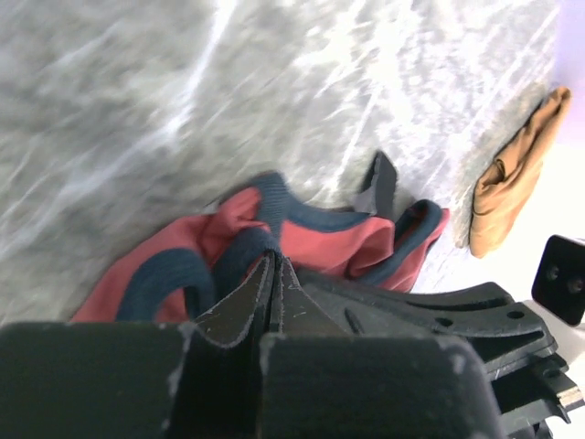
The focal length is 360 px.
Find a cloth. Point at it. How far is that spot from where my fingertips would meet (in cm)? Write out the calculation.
Where the fingertips would meet: pixel (276, 264), depth ≈ 14.9 cm
Cloth: pixel (506, 185), depth ≈ 42.8 cm
Ahead = object depth - fingertip depth = 42.8 - 14.9 = 27.9 cm
Right of the fingertips ≈ 26.6 cm
Down from the fingertips ≈ -6.2 cm
Straight-line distance = sqrt(ahead^2 + right^2 + down^2) = sqrt(27.9^2 + 26.6^2 + (-6.2)^2) = 39.0 cm
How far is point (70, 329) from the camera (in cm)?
3.4
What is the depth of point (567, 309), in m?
0.189
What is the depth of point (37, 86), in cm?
9.4
